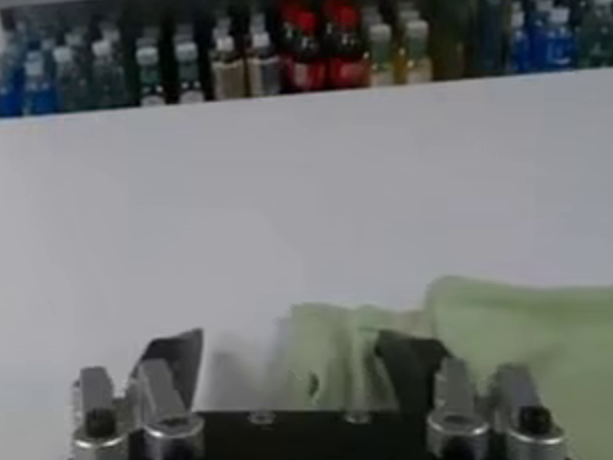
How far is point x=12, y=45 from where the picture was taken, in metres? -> I'd say 1.283 metres.
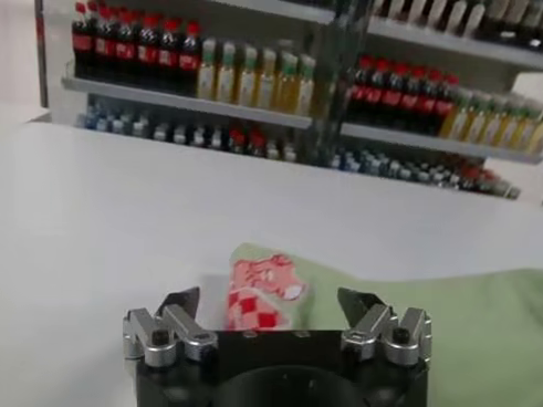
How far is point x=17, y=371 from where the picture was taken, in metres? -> I'd say 0.181 metres.
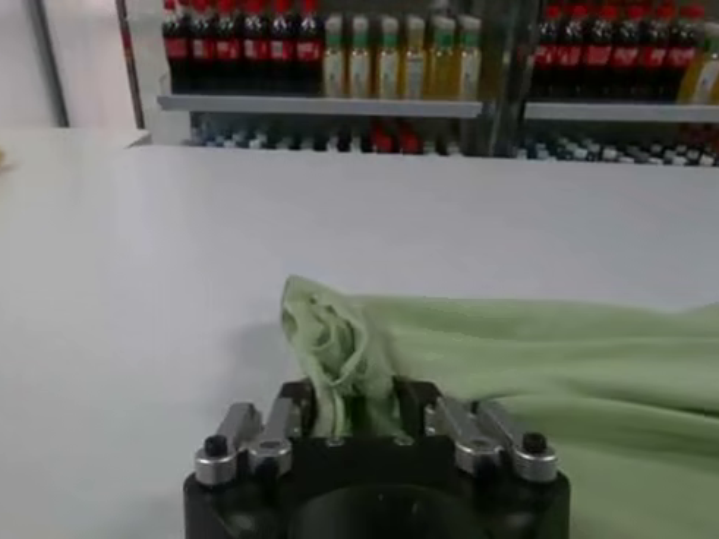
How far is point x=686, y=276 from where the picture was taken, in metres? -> I'd say 0.361 metres.
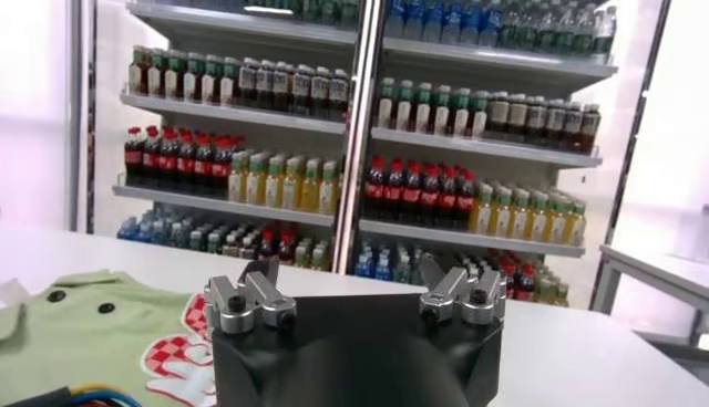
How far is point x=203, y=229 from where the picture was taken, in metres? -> I'd say 1.545 metres.
